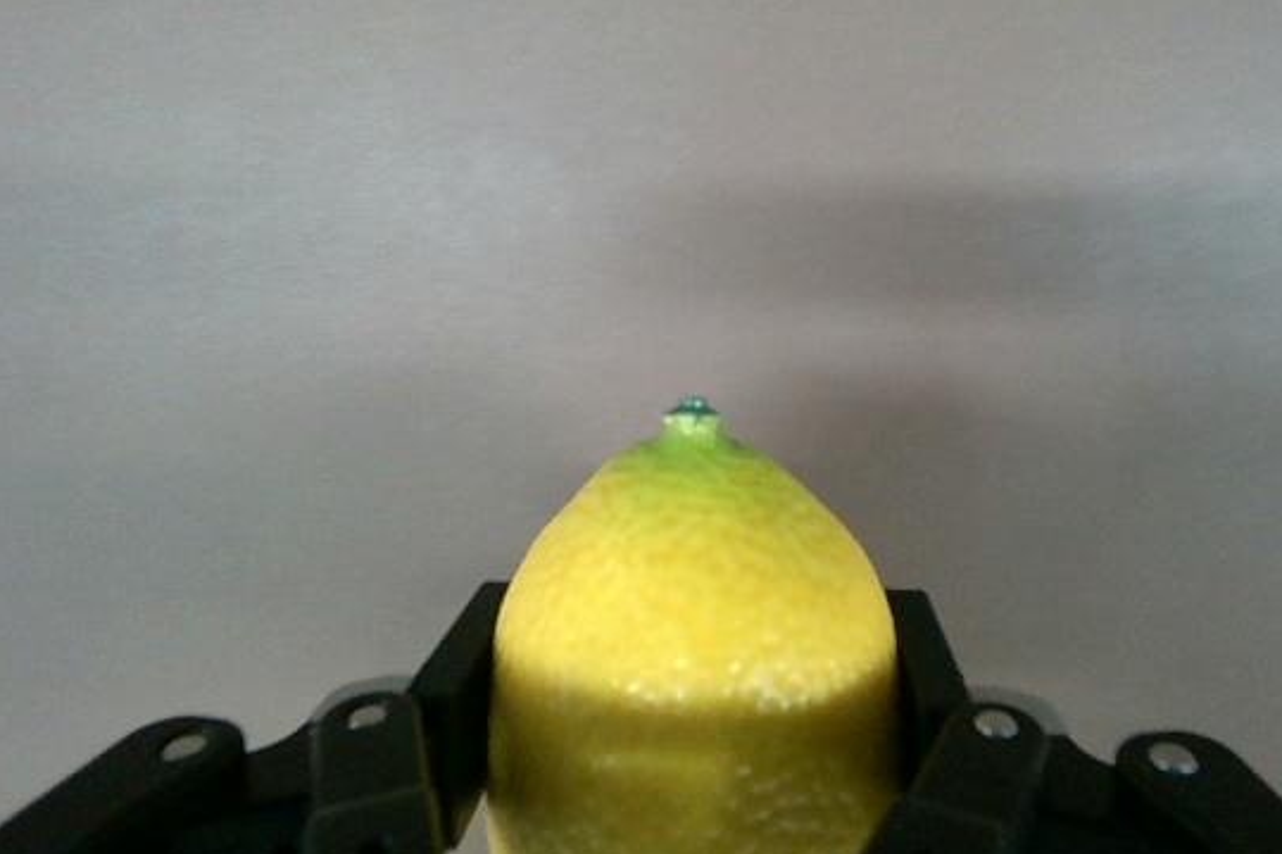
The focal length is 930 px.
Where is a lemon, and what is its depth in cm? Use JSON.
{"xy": [693, 714], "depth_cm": 11.0}
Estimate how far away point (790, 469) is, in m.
0.249
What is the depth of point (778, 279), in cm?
24.4
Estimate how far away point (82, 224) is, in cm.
23.3
